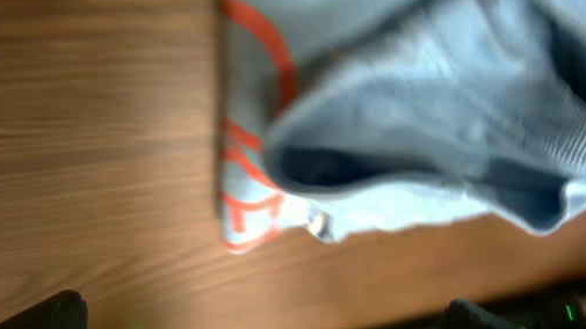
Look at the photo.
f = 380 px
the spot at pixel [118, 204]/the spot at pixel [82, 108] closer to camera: the spot at pixel [82, 108]
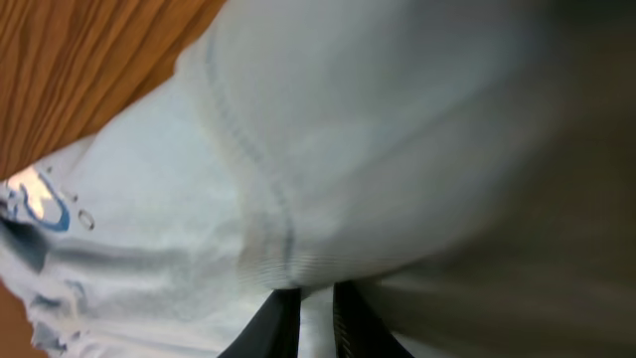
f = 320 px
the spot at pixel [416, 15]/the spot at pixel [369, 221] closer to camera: the spot at pixel [416, 15]
